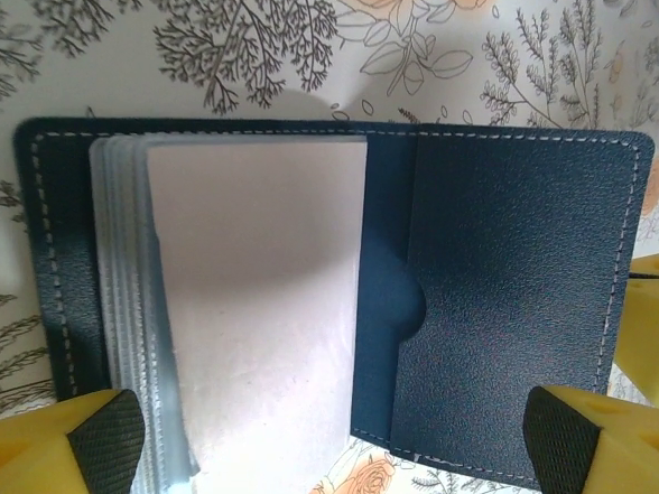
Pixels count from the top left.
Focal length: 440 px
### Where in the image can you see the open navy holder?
(511, 281)

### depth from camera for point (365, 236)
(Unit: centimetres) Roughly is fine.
About 13 cm

